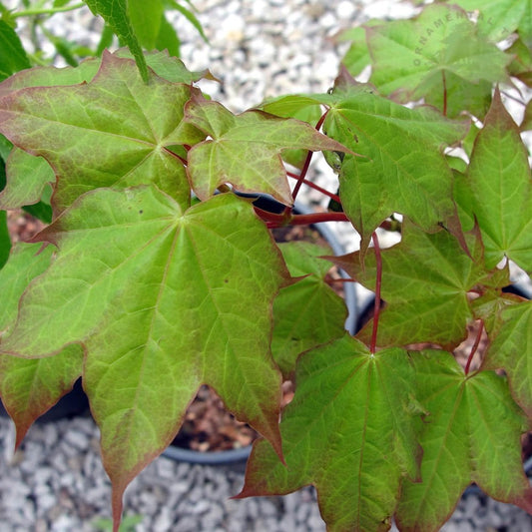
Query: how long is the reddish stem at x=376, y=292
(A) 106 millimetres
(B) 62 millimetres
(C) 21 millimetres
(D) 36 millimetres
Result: B
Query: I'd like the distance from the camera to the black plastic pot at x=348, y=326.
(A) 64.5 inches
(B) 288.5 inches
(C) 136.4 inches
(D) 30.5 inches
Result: D
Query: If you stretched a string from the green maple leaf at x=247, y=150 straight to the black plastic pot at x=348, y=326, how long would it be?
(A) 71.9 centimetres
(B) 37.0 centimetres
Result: B
